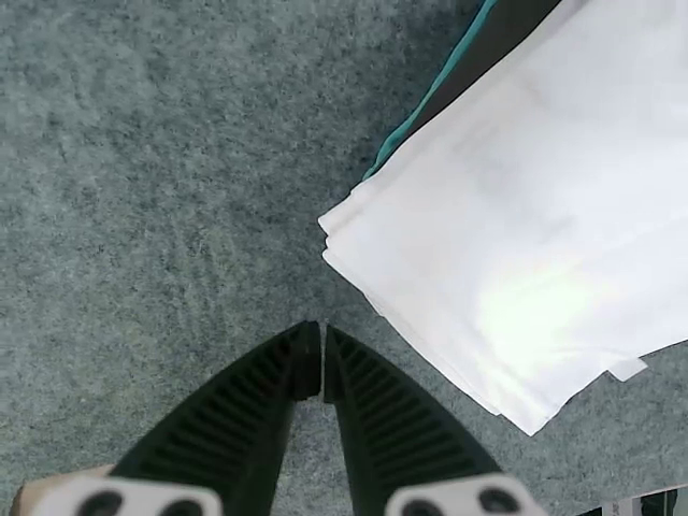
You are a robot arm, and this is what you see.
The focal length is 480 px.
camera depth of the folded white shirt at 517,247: 7.9 inches
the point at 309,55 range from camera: 8.8 inches
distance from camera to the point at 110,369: 9.9 inches
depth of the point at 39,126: 8.7 inches
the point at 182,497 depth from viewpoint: 2.8 inches
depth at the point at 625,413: 11.5 inches
